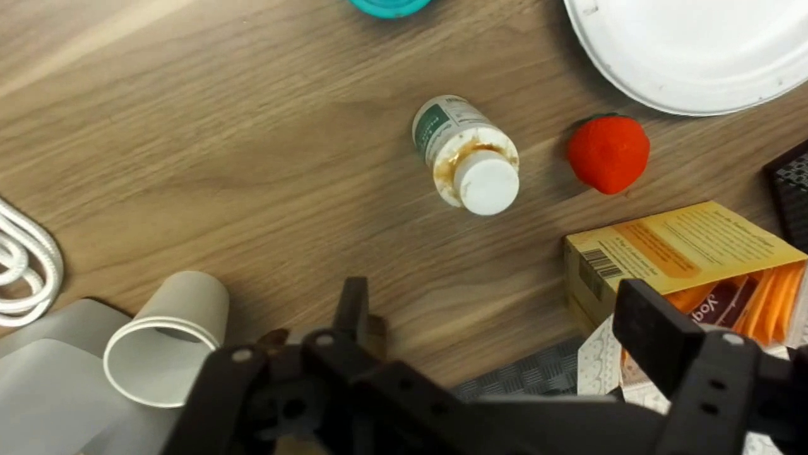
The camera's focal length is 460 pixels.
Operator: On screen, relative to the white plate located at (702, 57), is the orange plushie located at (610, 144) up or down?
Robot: Down
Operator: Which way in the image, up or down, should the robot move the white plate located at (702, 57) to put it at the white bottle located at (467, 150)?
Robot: Down
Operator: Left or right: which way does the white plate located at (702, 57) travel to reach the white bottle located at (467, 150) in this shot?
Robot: Left
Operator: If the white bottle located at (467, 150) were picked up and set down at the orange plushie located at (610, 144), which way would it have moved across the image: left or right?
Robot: Right
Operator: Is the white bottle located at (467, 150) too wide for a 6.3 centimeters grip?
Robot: Nope
